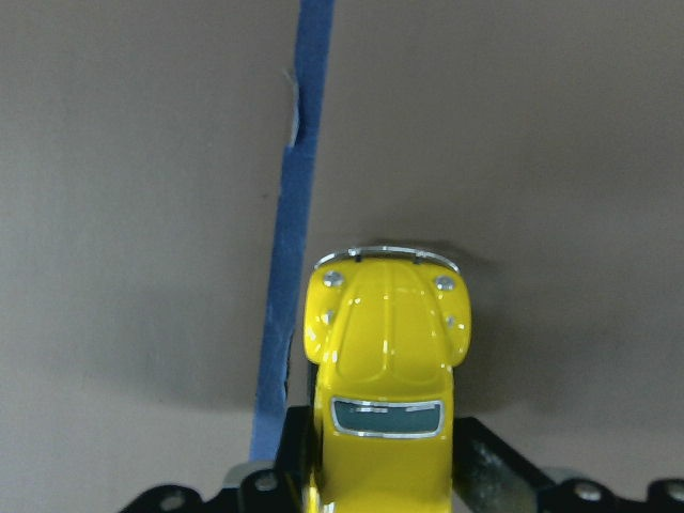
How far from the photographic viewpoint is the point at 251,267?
0.522ft

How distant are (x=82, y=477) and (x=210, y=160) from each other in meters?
0.12

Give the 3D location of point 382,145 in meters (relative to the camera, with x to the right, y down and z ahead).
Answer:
(0.011, -0.034, 0.153)

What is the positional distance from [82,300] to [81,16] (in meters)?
0.09

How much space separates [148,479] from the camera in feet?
0.56

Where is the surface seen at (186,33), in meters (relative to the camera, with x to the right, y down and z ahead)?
(-0.048, -0.066, 0.148)

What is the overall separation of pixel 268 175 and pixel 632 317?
0.13 meters

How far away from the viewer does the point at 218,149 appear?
0.503 ft

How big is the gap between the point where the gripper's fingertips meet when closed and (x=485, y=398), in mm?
37

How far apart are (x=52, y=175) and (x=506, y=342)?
0.15 m

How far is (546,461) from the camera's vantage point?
0.17 m

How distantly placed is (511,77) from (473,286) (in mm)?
66

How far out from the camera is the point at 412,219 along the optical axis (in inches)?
6.16

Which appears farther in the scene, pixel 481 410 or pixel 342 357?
pixel 481 410

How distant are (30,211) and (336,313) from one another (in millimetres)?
103

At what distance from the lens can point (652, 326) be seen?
6.41 inches

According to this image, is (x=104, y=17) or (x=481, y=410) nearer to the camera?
(x=104, y=17)

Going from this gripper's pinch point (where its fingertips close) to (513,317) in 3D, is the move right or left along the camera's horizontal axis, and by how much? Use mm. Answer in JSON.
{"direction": "right", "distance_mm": 43}

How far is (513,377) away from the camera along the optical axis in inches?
6.50

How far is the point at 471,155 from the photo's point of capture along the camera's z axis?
0.503ft

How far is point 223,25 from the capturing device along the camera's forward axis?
147 mm

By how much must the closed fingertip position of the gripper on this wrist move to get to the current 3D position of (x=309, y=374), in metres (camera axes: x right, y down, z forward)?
(-0.024, -0.019, 0.003)

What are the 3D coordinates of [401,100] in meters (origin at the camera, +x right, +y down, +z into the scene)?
(0.017, -0.047, 0.151)

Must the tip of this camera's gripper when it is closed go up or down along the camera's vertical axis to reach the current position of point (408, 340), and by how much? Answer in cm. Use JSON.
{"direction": "up", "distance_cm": 3.5}
